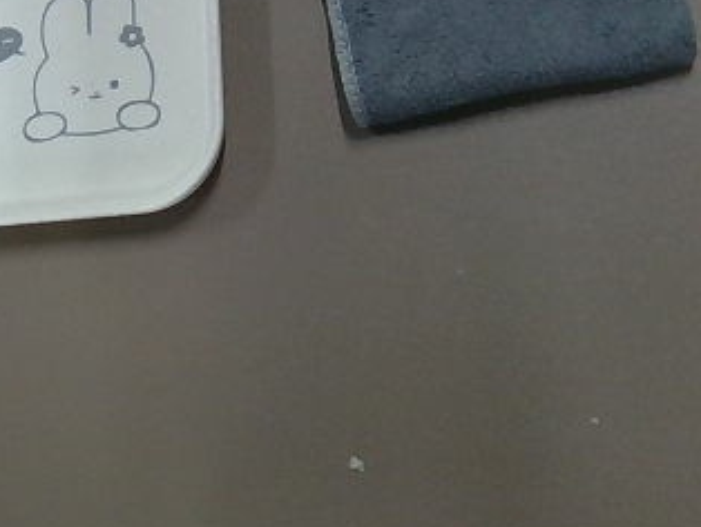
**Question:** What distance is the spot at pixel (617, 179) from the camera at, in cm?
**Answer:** About 37.3 cm

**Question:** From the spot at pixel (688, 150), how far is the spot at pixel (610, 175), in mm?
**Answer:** About 27 mm

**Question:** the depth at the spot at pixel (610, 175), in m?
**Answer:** About 0.374 m

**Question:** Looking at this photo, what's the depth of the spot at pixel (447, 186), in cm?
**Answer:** About 38.3 cm

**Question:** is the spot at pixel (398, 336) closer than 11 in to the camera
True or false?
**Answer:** False

